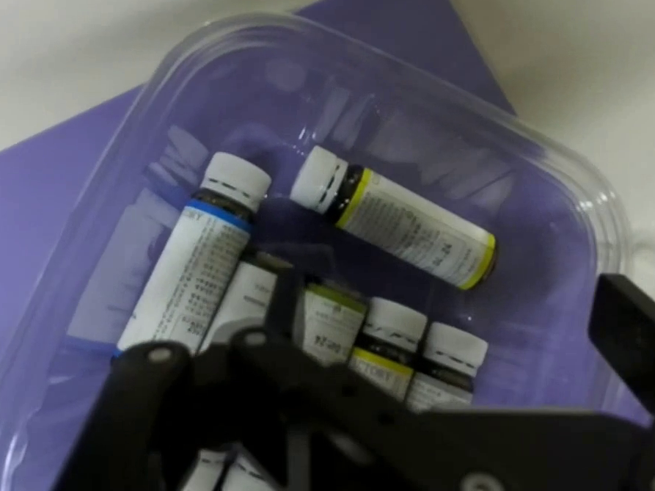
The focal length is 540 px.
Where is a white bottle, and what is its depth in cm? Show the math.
Pixel: (196, 264)
Edges: (165, 247), (230, 278)
Size in pixels = sqrt((230 - 165)^2 + (278 - 247)^2) = 72 px
Real size ≈ 2.3 cm
Distance = focal length * real size / size in pixels = 540 * 2.3 / 72 = 17.2 cm
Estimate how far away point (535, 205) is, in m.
0.230
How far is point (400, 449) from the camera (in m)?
0.076
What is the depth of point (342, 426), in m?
0.081
